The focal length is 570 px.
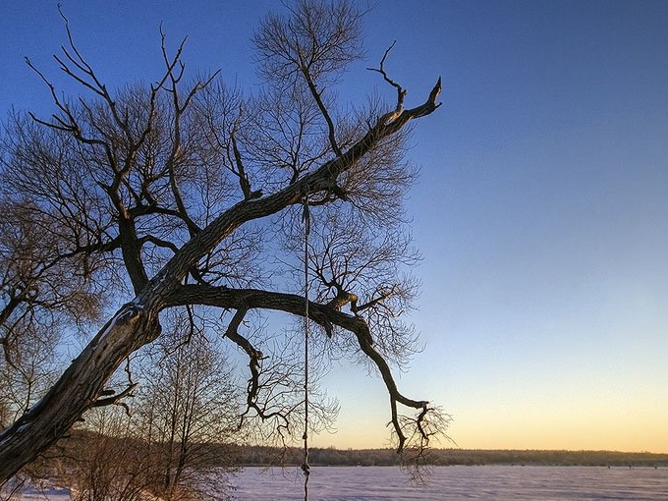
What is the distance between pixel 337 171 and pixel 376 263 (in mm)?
1790

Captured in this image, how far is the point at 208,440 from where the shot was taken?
39.6 ft

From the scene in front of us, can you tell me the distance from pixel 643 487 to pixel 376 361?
15689mm

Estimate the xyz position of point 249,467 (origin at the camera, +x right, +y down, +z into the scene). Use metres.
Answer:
(-6.16, 15.81, 42.58)

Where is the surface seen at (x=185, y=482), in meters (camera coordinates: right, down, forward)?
(-2.97, 4.65, 11.73)

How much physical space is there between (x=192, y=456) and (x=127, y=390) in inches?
101

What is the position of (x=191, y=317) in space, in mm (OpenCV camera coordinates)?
(-2633, 1238, 10735)

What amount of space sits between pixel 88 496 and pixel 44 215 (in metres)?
4.47

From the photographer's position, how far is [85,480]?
7.93m

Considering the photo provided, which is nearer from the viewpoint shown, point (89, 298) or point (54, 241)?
point (54, 241)

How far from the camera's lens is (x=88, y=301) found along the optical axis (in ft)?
42.0

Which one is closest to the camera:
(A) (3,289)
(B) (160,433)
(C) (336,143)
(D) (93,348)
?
(D) (93,348)

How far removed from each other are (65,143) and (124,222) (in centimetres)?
159

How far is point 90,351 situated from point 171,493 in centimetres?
405

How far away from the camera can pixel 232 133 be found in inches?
377

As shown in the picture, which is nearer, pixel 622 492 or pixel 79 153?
pixel 79 153

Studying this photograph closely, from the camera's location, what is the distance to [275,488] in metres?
23.3

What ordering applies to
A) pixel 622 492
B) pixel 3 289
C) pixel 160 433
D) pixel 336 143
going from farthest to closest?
pixel 622 492
pixel 3 289
pixel 160 433
pixel 336 143

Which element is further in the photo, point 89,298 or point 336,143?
point 89,298

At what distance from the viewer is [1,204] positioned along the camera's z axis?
10132 millimetres

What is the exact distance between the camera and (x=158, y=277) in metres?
8.82

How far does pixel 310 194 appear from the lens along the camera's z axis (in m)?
9.80

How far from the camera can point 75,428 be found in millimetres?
11150
